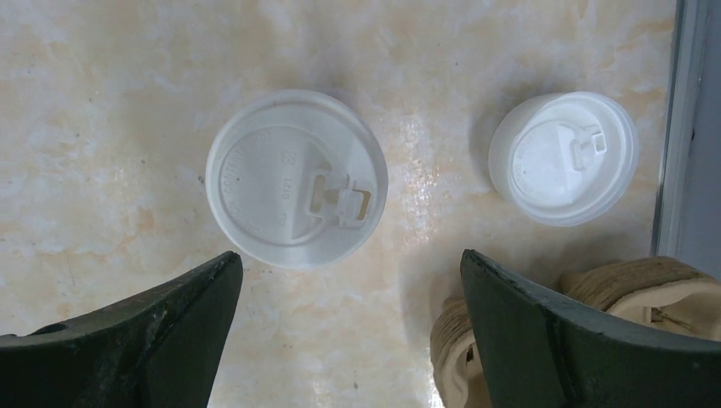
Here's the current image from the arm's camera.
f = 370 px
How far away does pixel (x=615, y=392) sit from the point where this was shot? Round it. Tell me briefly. Somewhere near 0.06 m.
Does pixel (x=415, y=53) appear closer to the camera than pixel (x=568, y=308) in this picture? no
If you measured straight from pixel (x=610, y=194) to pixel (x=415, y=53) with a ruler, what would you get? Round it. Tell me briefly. Roughly 0.17 m.
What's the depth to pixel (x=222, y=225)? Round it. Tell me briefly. Pixel (x=222, y=225) sits about 0.18 m away.
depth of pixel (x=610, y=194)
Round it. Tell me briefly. It's about 0.26 m away.
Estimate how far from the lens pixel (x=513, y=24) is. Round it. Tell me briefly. 0.27 m from the camera.
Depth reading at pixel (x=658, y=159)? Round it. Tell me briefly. That's 0.31 m.
